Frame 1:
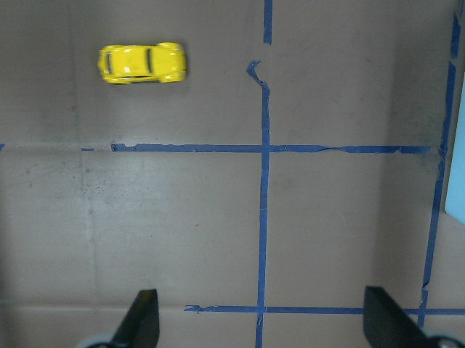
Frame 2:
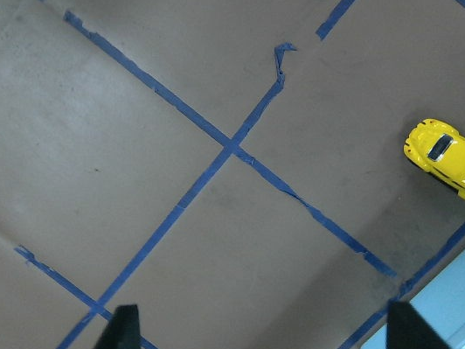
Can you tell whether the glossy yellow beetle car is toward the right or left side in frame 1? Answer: left
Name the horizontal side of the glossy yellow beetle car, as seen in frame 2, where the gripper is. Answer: left
